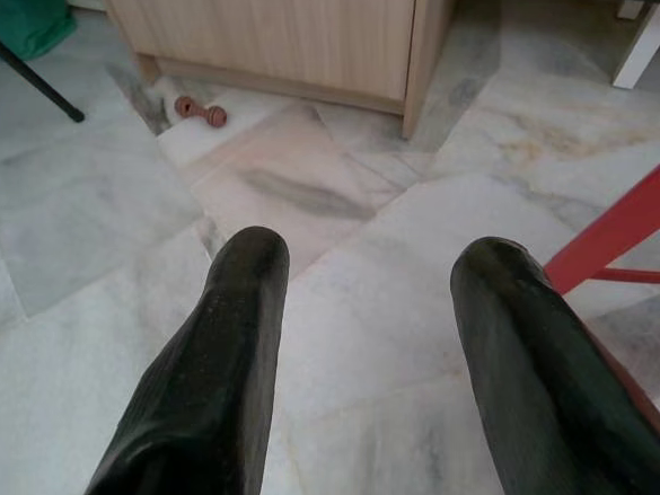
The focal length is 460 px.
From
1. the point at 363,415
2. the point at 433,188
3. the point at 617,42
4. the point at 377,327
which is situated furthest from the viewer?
the point at 617,42

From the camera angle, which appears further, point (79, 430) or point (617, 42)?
point (617, 42)

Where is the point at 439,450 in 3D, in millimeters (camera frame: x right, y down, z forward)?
(141, 262, 584)

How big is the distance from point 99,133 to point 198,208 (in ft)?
0.96

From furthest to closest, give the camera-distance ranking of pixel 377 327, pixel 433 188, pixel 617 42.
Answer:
pixel 617 42 > pixel 433 188 > pixel 377 327

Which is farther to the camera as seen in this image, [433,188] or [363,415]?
[433,188]

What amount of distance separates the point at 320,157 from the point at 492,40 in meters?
0.50

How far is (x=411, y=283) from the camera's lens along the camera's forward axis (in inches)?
27.78

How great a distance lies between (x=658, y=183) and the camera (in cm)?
35.0

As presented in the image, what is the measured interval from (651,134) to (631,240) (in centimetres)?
60.4

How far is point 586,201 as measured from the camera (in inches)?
30.40

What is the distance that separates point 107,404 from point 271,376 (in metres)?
0.66

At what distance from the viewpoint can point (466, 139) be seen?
85.1cm

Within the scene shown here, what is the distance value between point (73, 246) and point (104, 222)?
0.06 m

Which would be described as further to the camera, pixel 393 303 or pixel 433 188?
pixel 433 188

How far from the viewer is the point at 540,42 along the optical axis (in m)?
0.98

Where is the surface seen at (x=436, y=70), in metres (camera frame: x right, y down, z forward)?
(0.220, -0.368, 0.937)

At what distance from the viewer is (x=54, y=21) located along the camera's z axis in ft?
3.44

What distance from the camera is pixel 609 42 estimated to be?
96.4 centimetres

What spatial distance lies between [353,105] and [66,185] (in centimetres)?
56.7

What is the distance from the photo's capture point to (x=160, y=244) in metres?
0.77

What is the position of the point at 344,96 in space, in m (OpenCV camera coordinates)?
(0.026, -0.279, 0.837)

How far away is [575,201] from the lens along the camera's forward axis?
77.2cm
